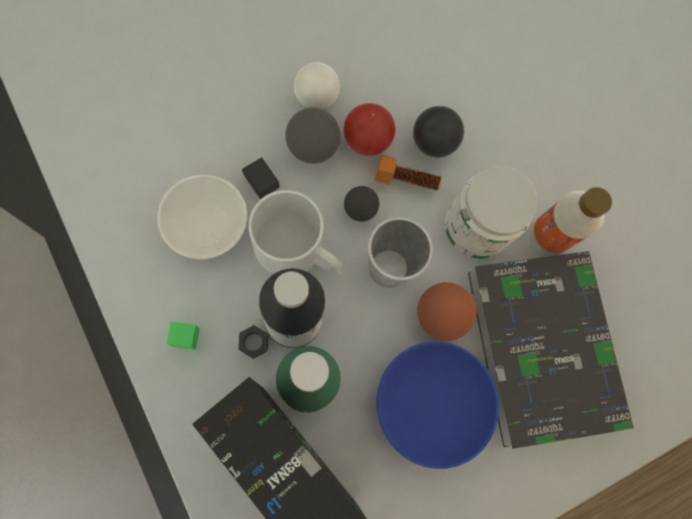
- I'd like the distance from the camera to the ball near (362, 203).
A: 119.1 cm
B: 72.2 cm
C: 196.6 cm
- B
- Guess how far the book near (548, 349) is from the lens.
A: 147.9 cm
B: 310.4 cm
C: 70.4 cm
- C
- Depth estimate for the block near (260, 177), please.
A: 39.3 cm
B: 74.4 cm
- B
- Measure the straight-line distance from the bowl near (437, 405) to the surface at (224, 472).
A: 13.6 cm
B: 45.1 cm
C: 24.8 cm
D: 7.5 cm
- C
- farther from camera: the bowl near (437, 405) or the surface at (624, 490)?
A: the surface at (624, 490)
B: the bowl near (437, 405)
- A
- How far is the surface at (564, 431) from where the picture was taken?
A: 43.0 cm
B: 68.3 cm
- B
